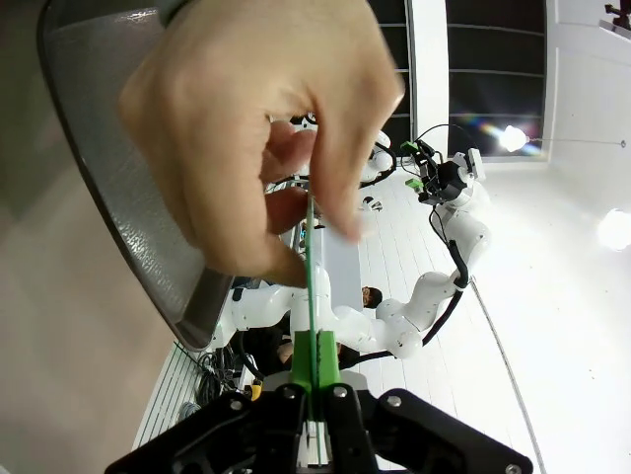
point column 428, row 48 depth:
4.70 m
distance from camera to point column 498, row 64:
4.64 m
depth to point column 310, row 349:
0.13 m
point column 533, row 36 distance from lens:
4.25 m
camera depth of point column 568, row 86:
4.11 m
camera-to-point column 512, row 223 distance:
4.00 m
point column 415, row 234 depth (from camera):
4.17 m
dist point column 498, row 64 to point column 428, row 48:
1.18 m
